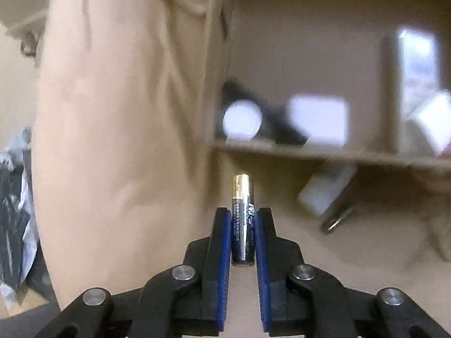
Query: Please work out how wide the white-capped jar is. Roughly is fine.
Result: 3 cm
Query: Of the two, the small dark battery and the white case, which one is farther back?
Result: The white case
